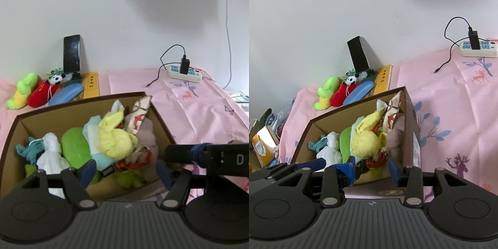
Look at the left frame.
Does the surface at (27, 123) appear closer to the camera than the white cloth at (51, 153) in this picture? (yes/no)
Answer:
no
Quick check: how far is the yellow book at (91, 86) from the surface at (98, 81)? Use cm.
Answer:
5.2
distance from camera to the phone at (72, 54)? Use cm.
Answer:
49.9
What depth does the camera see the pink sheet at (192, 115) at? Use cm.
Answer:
42.5
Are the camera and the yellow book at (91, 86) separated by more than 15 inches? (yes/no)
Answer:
yes
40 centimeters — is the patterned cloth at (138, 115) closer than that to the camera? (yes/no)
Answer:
yes
